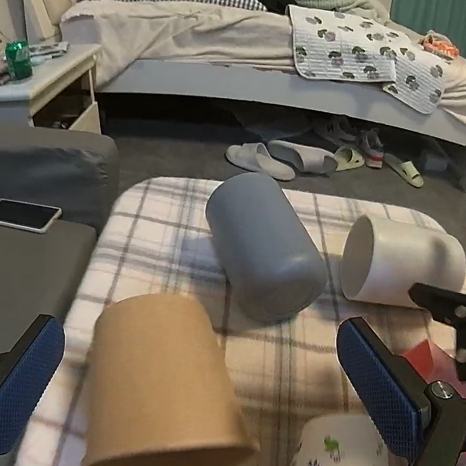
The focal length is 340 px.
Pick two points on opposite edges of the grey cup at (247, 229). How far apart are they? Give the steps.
Physical span ≈ 11.8 cm
Opposite edges: (220, 184), (298, 313)
Apparent span = √((298 - 220)² + (313 - 184)²) = 151 px
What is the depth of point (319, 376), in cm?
21.5
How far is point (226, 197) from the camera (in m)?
0.263
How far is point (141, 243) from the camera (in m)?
0.304
